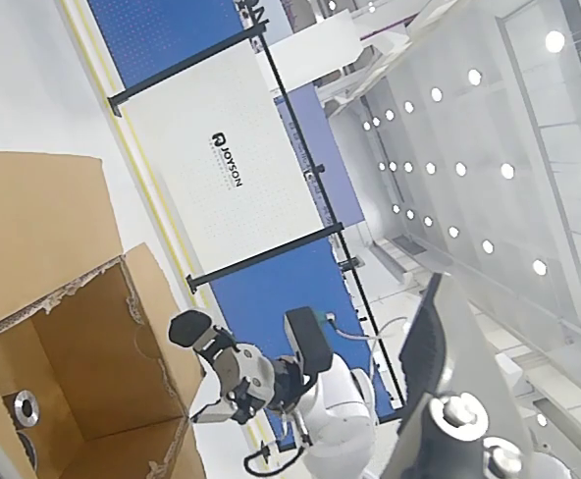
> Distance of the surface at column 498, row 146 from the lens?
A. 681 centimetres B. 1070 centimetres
A. 681 centimetres
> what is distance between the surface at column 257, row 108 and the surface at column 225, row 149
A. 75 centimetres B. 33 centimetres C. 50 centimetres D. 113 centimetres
B. 33 centimetres
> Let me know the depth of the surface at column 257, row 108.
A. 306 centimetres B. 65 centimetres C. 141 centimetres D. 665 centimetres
A. 306 centimetres
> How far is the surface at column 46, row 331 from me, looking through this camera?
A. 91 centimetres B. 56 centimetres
B. 56 centimetres
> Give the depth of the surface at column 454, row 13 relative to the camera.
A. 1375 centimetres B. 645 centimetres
B. 645 centimetres
